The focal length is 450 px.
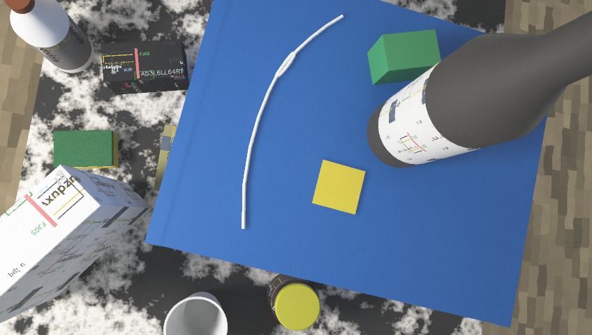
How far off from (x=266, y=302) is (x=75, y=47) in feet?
1.611

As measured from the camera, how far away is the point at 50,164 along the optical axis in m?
0.713

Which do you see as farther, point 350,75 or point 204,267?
point 204,267

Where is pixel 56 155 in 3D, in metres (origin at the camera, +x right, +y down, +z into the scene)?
(-0.361, -0.017, 0.681)

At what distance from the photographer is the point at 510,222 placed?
0.500 meters

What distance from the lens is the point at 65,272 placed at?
0.588m

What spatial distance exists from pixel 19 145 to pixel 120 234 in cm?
114.2

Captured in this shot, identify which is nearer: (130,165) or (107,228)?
(107,228)

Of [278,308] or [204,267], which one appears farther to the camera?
[204,267]

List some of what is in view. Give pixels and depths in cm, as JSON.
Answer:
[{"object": "sponge", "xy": [86, 149], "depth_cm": 68.8}, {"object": "box", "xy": [144, 66], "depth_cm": 67.4}, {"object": "tile", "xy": [338, 187], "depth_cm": 47.5}, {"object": "jar", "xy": [294, 302], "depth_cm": 62.8}]

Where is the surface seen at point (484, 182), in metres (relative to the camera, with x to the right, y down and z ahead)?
(0.209, 0.017, 0.500)

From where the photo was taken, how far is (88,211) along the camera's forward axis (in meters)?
0.445

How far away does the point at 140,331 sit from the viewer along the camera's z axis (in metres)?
0.707

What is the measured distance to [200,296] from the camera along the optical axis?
2.044ft

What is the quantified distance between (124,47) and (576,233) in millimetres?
1883

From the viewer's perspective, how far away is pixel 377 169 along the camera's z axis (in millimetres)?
485

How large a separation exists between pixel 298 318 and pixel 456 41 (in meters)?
0.413

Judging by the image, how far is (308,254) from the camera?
46.6 centimetres
